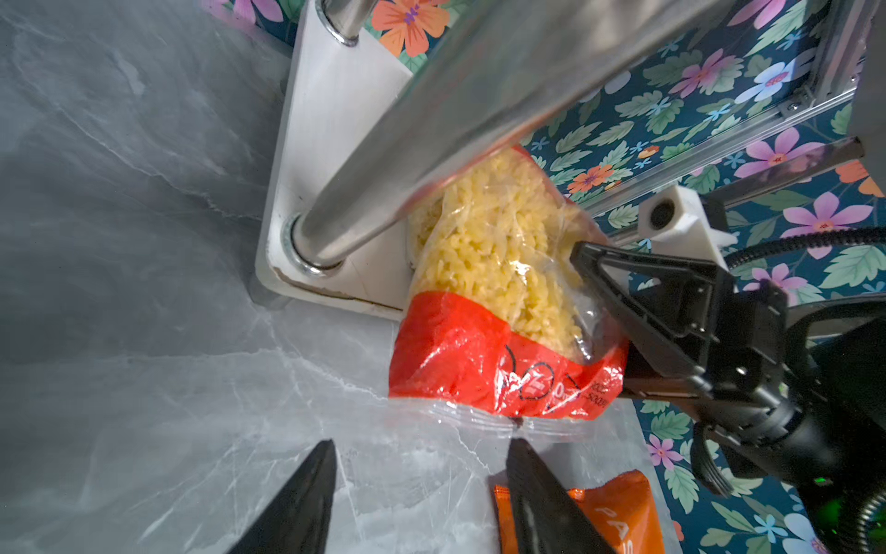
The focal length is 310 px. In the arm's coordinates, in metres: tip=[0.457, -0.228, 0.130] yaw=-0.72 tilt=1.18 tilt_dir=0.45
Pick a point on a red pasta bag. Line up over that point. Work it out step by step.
Red pasta bag: pixel (503, 297)
Where the gripper would land: (283, 466)
Gap right in the image ≈ 0.040 m
Gap up in the image ≈ 0.062 m
Image right, in the arm's axes = (cos(yaw), sin(yaw)) = (cos(-0.72), sin(-0.72)) = (0.752, -0.659)
Image up, in the arm's axes = (-sin(yaw), cos(yaw)) = (0.659, 0.752)
Move = gap right × image right + gap up × image up = 0.040 × (0.752, -0.659) + 0.062 × (0.659, 0.752) = (0.071, 0.020) m
Goal = tip + move = (0.457, -0.228) + (0.071, 0.020) = (0.528, -0.208) m
Length of the move = √(0.071² + 0.020²) = 0.074 m
Already lined up (within 0.02 m)? 0.074 ≥ 0.02, so no
